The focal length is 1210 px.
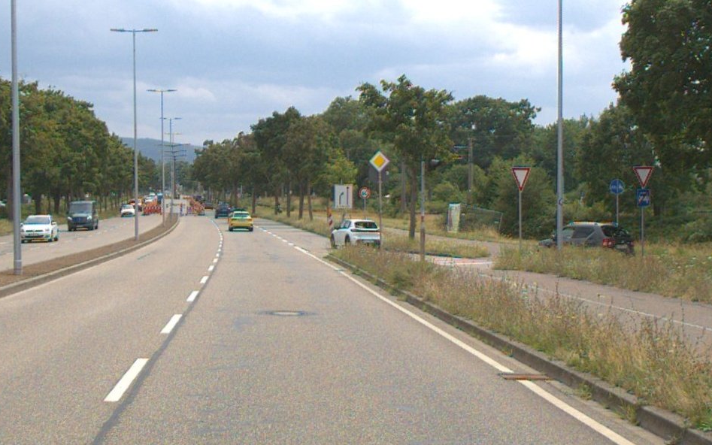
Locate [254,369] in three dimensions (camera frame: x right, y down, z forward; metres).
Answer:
(-1.02, 1.41, 12.19)

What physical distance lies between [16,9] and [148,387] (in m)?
18.8

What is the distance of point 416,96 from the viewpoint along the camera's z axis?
60621mm

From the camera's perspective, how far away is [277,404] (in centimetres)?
998

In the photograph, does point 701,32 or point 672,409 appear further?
point 701,32

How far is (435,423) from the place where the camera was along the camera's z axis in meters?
9.19

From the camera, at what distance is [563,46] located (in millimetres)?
35112

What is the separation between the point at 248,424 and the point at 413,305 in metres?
12.9

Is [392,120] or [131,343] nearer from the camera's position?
[131,343]

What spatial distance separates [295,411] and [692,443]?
3.02 metres

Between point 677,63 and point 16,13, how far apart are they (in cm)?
2134

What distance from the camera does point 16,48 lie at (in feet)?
90.3

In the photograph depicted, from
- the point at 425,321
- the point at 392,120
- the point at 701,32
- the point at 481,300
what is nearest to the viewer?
the point at 481,300

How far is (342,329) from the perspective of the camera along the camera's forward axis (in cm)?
1678

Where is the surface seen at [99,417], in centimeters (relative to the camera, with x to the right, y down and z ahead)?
(-197, 143, 921)

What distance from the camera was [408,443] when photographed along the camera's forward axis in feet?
27.5

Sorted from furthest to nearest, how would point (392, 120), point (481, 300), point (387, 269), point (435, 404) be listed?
point (392, 120)
point (387, 269)
point (481, 300)
point (435, 404)

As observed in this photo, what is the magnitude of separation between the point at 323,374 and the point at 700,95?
100 feet

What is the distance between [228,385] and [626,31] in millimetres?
33893

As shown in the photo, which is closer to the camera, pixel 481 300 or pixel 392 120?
pixel 481 300

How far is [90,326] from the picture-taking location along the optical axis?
16.5 m

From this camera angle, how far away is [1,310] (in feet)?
61.9

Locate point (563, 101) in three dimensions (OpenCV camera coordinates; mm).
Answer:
(5925, -3306, 35070)
